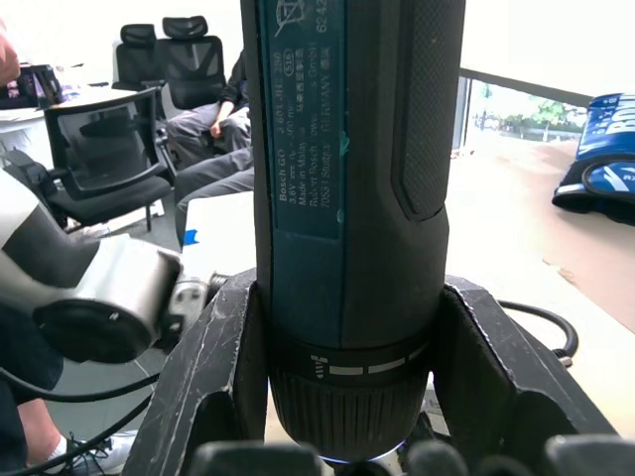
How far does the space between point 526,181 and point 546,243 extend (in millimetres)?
190

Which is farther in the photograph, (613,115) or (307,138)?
(613,115)

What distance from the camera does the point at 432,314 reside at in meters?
0.077

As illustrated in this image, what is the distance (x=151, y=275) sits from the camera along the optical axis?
256mm

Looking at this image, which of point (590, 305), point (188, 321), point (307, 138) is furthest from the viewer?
point (590, 305)

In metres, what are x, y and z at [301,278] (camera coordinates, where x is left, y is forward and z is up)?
(0.003, 0.069, -0.007)

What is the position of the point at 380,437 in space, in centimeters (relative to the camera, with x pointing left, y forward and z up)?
(-1.4, 8.5, -4.4)

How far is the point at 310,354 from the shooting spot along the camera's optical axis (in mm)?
75

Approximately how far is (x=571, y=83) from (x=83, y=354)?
1124mm

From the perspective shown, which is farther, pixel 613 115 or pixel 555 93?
pixel 555 93

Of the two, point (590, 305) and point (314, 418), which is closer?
point (314, 418)

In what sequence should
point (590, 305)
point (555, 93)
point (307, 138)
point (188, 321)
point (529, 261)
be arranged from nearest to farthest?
point (307, 138) < point (188, 321) < point (590, 305) < point (529, 261) < point (555, 93)

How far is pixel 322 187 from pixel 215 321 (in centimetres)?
3.0

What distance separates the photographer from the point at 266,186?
6.6cm

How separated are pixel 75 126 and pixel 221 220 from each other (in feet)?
3.936

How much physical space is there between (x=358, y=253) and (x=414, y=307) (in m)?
0.017

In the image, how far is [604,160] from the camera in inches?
20.43

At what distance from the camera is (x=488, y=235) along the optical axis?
478 mm

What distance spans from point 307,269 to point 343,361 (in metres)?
0.020

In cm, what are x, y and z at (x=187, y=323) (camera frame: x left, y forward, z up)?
(8.2, 24.7, -5.5)

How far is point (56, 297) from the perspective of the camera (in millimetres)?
227

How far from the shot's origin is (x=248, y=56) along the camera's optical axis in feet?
0.204

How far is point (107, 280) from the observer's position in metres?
0.241
